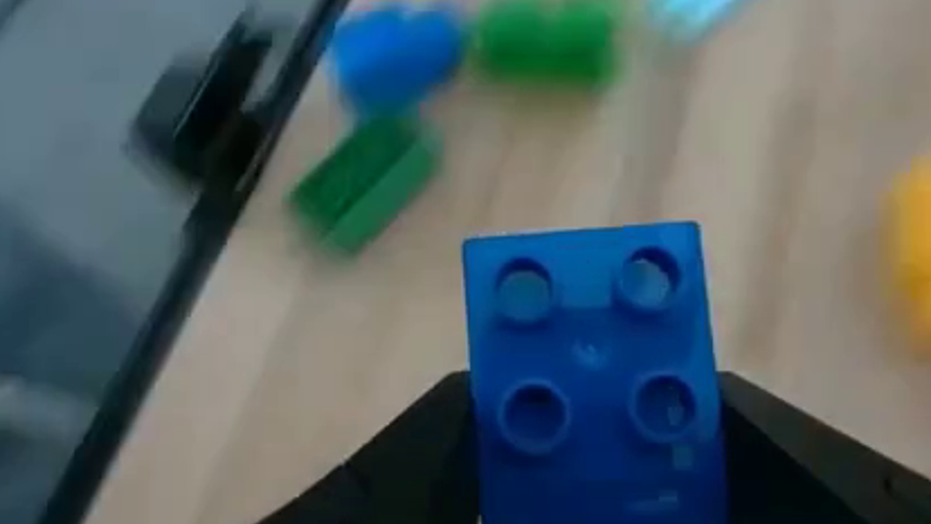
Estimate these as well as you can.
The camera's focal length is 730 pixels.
(1) How distant is the small blue brick at pixel (588, 306) from the green brick at pixel (351, 194)? No need to be exact.
Solution: About 22 cm, straight-line.
(2) The small blue brick at pixel (588, 306) is how far from the camera? No need to be exact.
Solution: Around 9 cm.
(3) Edge to edge, how wide is the green brick at pixel (351, 194)? No need to be exact.
Solution: Around 4 cm across.
